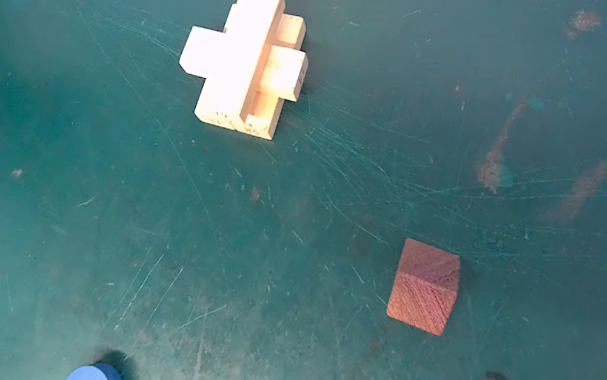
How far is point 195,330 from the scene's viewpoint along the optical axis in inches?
10.74

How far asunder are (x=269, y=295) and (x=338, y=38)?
0.512 feet

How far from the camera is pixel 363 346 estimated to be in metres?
0.26

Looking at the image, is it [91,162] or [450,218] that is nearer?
[450,218]

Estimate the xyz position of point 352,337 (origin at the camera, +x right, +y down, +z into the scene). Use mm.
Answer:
(25, 72, 262)

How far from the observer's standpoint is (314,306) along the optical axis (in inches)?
10.55

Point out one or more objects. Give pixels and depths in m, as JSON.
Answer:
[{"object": "reddish-brown cube", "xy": [424, 286], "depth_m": 0.246}]

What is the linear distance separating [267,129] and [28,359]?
191mm

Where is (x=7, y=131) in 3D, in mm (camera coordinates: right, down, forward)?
(-208, -39, 315)

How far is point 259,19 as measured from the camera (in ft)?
0.86

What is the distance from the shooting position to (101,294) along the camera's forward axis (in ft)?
0.93

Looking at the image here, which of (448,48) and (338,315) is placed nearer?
(338,315)

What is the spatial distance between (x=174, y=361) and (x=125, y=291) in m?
0.05

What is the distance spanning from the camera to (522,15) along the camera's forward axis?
0.944 feet

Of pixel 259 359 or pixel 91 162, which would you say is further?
pixel 91 162

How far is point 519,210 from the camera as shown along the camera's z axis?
0.27 m

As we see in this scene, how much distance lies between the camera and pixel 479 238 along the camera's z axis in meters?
0.27

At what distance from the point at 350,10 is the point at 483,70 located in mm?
91
